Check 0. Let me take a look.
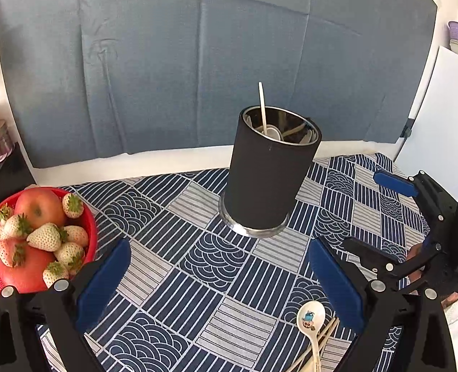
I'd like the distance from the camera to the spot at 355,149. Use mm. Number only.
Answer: 577
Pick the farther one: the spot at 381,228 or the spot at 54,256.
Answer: spot at 381,228
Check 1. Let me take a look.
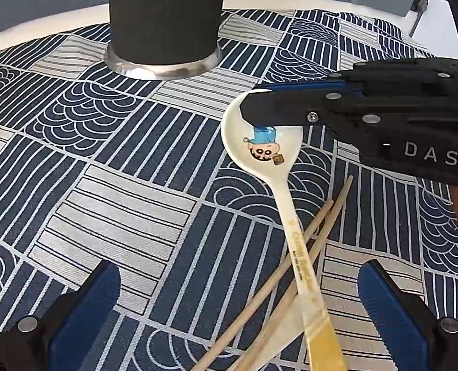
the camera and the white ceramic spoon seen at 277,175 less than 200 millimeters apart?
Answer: Yes.
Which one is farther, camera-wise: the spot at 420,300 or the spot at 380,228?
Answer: spot at 380,228
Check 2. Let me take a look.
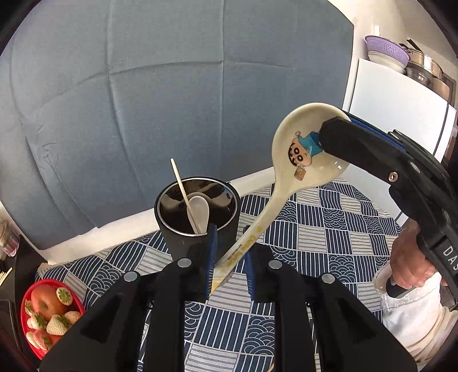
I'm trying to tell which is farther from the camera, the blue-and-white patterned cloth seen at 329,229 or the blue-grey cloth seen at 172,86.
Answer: blue-and-white patterned cloth
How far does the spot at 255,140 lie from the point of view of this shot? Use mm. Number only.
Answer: 438
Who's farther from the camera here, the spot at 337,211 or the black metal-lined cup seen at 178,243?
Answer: spot at 337,211
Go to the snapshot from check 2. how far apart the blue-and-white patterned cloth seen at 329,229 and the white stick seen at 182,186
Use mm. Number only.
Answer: 358
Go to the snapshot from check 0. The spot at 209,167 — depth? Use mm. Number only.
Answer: 432
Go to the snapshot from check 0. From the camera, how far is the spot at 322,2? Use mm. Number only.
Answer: 291
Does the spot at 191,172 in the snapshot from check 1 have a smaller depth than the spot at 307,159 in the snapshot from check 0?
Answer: Yes.
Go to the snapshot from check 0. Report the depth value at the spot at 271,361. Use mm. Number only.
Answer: 193
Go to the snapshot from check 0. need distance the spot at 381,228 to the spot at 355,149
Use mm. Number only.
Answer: 293
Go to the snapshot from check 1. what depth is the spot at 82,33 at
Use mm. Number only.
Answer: 276
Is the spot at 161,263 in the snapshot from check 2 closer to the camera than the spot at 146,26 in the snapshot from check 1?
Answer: No.
